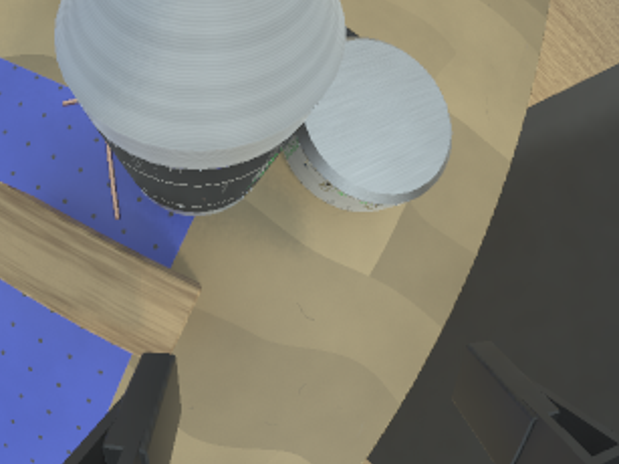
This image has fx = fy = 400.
i need the depth for the bottle seen at <202, 13>
A: 35.0 centimeters
B: 10.0 centimeters
C: 5.3 centimeters
D: 18.7 centimeters
=> C: 5.3 centimeters
i need the depth for the block seen at <79, 271>
A: 8.3 centimeters
B: 12.4 centimeters
=> B: 12.4 centimeters
i need the depth for the point at <521, 11>
A: 26.6 centimeters
B: 12.6 centimeters
=> A: 26.6 centimeters
